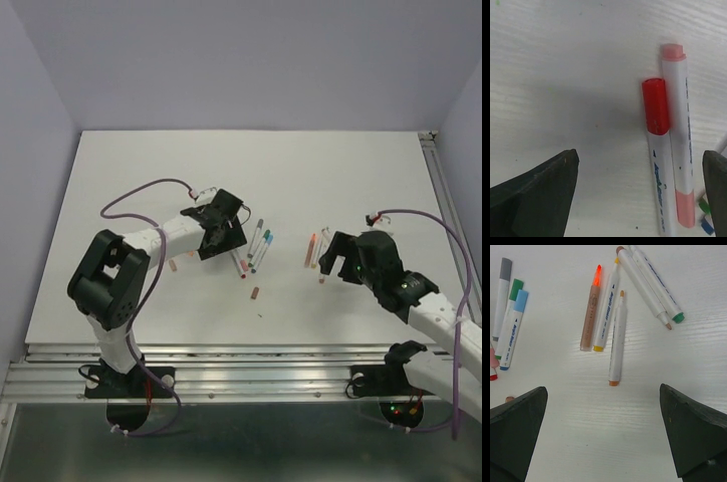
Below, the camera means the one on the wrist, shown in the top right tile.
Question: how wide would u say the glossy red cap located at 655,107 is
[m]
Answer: 0.013

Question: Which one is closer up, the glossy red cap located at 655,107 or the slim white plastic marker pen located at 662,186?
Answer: glossy red cap

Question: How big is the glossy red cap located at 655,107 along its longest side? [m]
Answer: 0.032

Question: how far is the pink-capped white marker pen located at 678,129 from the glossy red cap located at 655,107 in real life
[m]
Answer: 0.022

